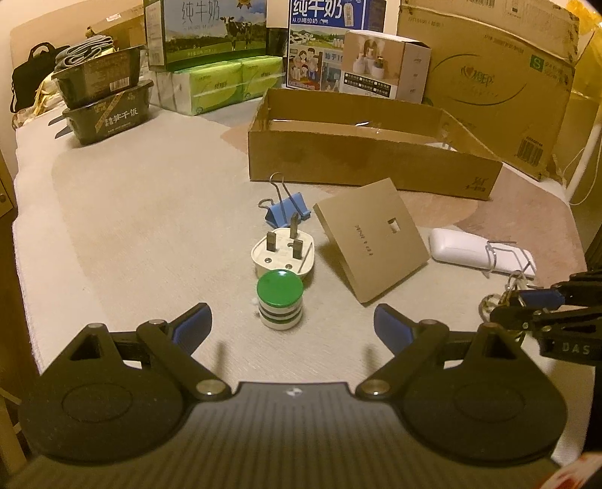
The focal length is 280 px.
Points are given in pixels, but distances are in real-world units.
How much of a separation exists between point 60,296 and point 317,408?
0.256 m

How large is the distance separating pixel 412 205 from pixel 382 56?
301mm

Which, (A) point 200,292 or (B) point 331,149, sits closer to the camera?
(A) point 200,292

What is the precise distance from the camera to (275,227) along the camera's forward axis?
0.263 m

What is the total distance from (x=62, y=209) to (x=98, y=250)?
12.8cm

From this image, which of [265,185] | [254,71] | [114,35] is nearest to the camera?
[265,185]

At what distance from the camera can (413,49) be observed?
38.6 cm

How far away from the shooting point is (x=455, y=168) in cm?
30.0

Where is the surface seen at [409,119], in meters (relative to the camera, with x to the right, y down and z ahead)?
(0.216, -0.223, 0.460)

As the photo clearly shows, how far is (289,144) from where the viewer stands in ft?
0.953

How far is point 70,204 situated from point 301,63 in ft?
1.981

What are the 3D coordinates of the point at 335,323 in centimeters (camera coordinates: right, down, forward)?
(3.0, 6.2, 19.7)

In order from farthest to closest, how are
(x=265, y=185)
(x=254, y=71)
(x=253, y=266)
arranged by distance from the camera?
1. (x=254, y=71)
2. (x=265, y=185)
3. (x=253, y=266)

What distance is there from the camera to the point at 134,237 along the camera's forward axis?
24.9 centimetres

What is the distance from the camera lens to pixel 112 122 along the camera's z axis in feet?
1.421

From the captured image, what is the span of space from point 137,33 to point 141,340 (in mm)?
1407

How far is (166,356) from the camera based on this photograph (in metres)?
0.070

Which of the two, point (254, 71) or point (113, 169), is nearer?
point (113, 169)

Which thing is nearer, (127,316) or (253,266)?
(127,316)

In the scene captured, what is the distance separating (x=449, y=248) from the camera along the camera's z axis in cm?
23.9

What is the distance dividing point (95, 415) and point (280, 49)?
80.7 cm

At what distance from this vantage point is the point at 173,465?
0.112ft

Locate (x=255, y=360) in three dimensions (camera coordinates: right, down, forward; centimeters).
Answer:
(-2.5, 8.2, 17.3)
